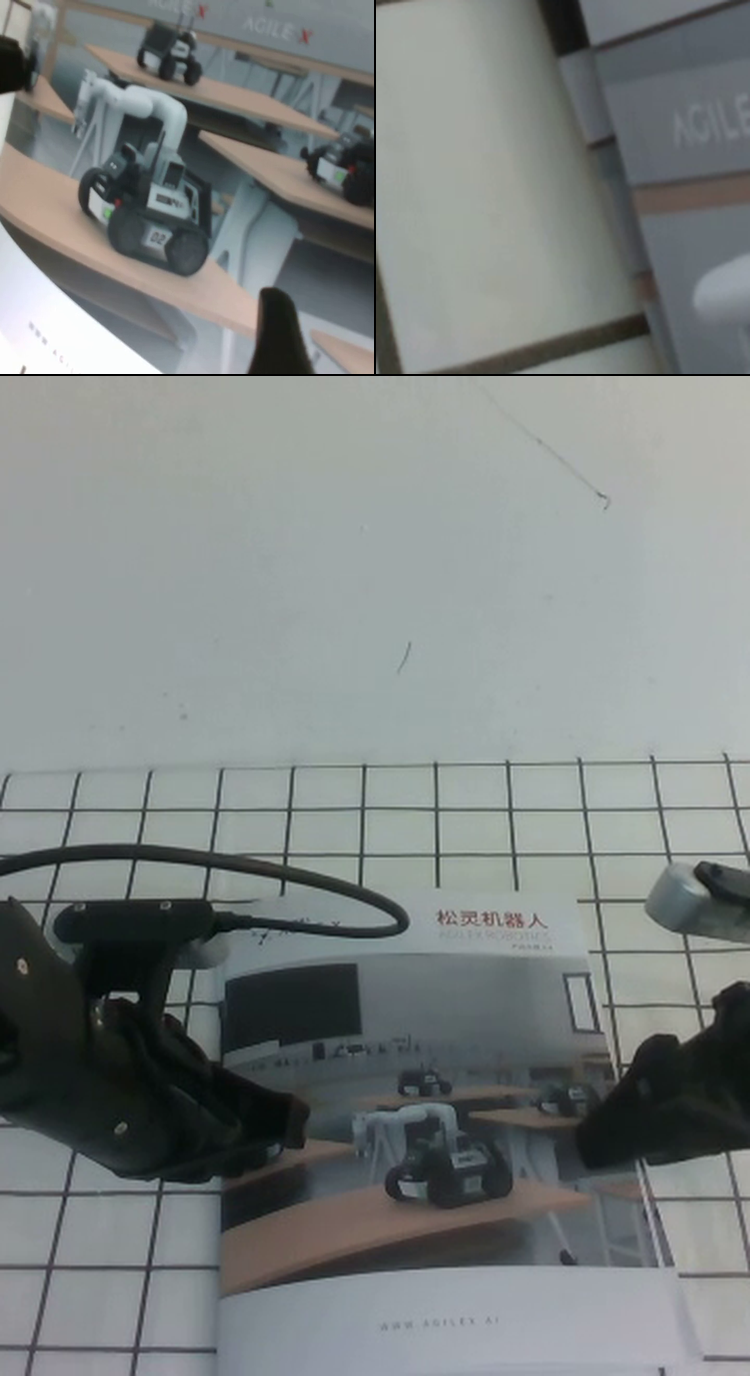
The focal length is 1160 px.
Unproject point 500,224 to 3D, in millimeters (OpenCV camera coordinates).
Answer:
(-9, 5, 164)

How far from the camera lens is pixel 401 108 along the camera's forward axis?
158 mm

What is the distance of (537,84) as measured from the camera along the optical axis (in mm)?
166

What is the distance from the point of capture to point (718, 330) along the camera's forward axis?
6.49 inches

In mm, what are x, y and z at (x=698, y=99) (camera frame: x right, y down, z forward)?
(18, -12, 165)

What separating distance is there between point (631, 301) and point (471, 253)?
0.025 m

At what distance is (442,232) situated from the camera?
0.526 feet

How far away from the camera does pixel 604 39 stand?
0.540 ft

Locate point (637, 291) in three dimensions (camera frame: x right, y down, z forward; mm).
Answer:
(11, 15, 170)

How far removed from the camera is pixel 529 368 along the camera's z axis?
0.165 m

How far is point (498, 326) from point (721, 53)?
0.158ft

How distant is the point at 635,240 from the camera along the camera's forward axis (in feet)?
0.552

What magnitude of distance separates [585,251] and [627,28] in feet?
0.104

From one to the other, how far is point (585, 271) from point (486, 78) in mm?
31

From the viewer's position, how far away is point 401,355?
0.158 metres

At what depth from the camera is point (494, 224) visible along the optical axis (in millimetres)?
163

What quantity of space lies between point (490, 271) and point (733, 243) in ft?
0.109
